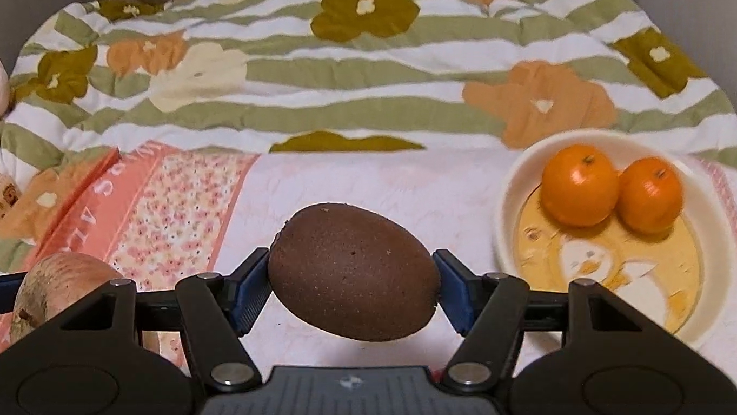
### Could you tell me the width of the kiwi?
Something like 5.6 centimetres.

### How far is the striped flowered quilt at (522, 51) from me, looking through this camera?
Roughly 72.5 centimetres from the viewpoint.

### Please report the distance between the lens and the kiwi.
Maybe 11.6 centimetres.

